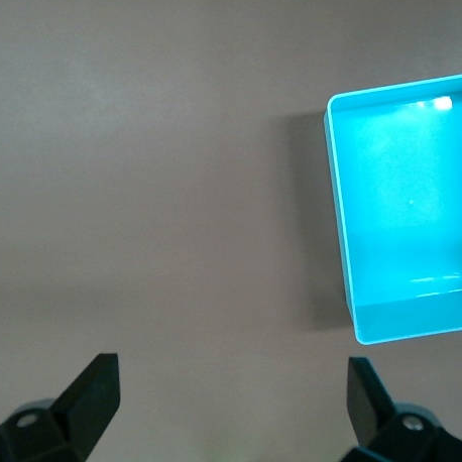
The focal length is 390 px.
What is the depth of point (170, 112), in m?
0.561
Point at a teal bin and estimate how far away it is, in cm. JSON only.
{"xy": [422, 200], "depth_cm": 57.9}
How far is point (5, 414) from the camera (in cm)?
64.3
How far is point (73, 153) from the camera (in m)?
0.572
